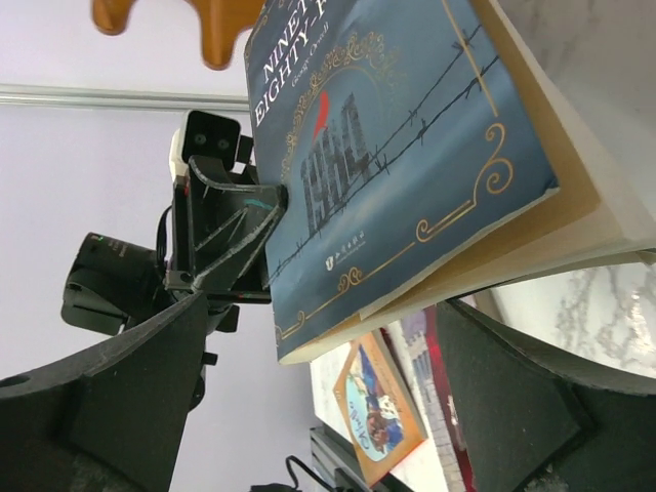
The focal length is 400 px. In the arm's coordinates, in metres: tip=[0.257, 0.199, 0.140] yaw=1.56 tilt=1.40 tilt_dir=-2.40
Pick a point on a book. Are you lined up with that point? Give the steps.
Book: pixel (443, 174)
Spot straight below the gripper: (325, 302)
Error right in the picture ≈ 0.049 m
Error up in the picture ≈ 0.043 m
Picture right, in the arm's axes = (cos(yaw), sin(yaw)) = (cos(1.56), sin(1.56)) = (0.011, 1.000)
Picture up, in the arm's axes = (-sin(yaw), cos(yaw)) = (-1.000, 0.011)
Move = error right * picture right + error up * picture up = 0.049 * (0.011, 1.000) + 0.043 * (-1.000, 0.011) = (-0.042, 0.049) m
New position = tip + move = (0.257, 0.199) + (-0.042, 0.049) = (0.215, 0.248) m
Distance to move = sqrt((-0.042)^2 + 0.049^2) = 0.065 m
Lined up (within 0.02 m)? 0.065 >= 0.02, so no
